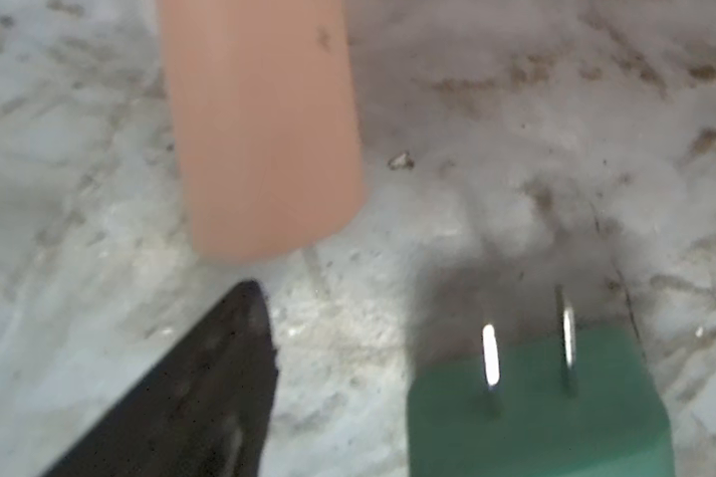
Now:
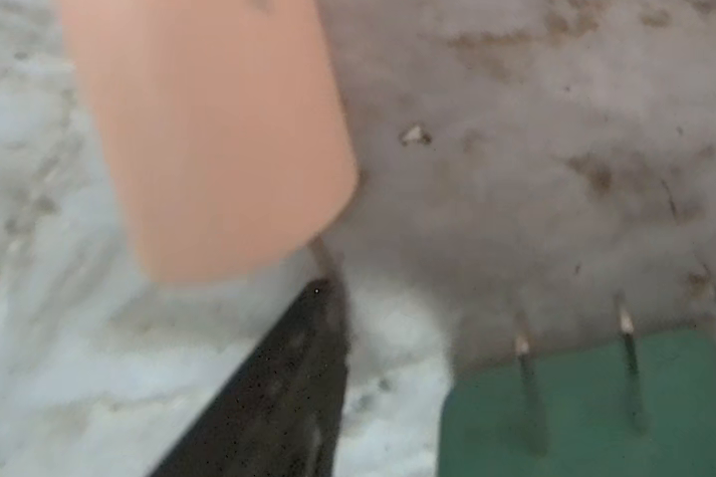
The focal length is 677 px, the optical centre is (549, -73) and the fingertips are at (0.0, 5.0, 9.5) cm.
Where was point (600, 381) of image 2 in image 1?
[541, 362]
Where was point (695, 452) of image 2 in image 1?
[617, 408]
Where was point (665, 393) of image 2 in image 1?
[591, 369]
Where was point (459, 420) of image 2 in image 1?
[426, 402]
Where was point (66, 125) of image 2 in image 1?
[107, 146]
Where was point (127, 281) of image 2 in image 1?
[138, 289]
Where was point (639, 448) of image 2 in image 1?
[573, 406]
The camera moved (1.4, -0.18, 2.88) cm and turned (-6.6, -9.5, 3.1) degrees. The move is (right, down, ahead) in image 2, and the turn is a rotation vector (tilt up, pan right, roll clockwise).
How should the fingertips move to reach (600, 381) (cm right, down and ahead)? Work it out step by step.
Match in image 1: (541, 362)
Lens distortion: small
Without the rotation = (541, 362) rotated by (6.6, 9.5, -3.1) degrees = (672, 261)
Shift in y = 261 - 381 = -120 px
Pixels from centre = 261 - (-73) = 334 px
Depth = (focal length * move down - pixels from centre * move ahead) / shift = (677 * (-0.18) - 334 * 2.88) / (-120) = (-121.86 - 961.92) / (-120) = -1083.78 / (-120) = 9.0 cm
Right of the camera: about 0.7 cm
Down from the camera: about 5.6 cm
Offset = (right, down, depth) - fingertips = (0.7, 5.6, 9.0) - (0.0, 5.0, 9.5) = (0.7, 0.6, -0.5) cm
Between the fingers? yes
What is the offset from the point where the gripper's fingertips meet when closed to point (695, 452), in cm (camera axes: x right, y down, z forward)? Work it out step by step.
Match in image 1: (617, 408)
Lens distortion: small
Without the rotation = (617, 408) rotated by (6.6, 9.5, -3.1) degrees = (748, 305)
Shift in y = 305 - 452 = -147 px
Pixels from centre = 305 - (-73) = 378 px
Depth = (focal length * move down - pixels from centre * move ahead) / shift = (677 * (-0.18) - 378 * 2.88) / (-147) = (-121.86 - 1088.64) / (-147) = -1210.5 / (-147) = 8.2 cm
Right of the camera: about 1.8 cm
Down from the camera: about 6.0 cm
Offset = (right, down, depth) - fingertips = (1.8, 6.0, 8.2) - (0.0, 5.0, 9.5) = (1.8, 1.0, -1.3) cm
Between the fingers? yes
